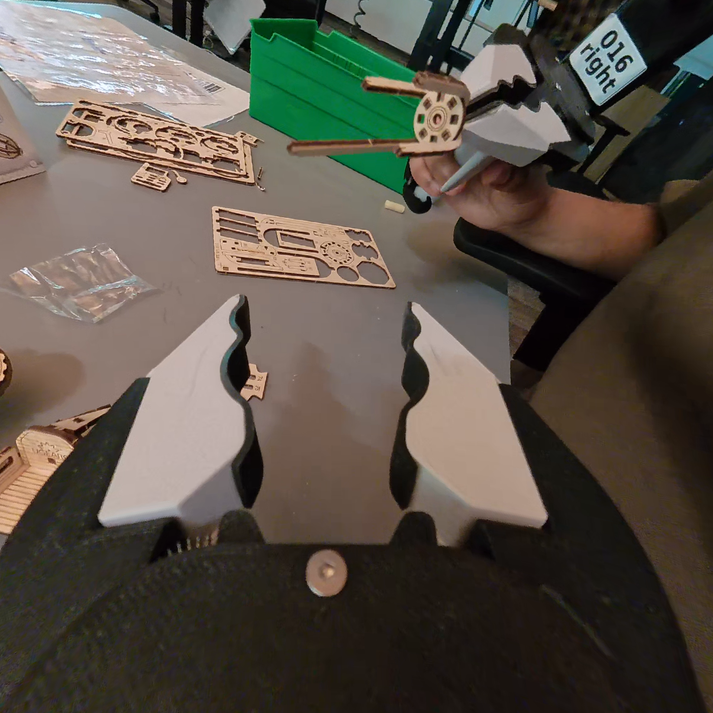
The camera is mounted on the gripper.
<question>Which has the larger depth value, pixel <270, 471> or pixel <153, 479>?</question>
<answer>Pixel <270, 471>.</answer>
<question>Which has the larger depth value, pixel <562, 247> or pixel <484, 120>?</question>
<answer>Pixel <562, 247>.</answer>
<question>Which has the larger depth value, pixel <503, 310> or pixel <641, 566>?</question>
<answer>Pixel <503, 310>.</answer>
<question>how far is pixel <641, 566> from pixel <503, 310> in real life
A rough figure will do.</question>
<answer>36 cm.</answer>
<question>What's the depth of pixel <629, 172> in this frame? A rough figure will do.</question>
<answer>183 cm.</answer>
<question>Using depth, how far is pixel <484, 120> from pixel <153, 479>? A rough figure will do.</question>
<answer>18 cm.</answer>
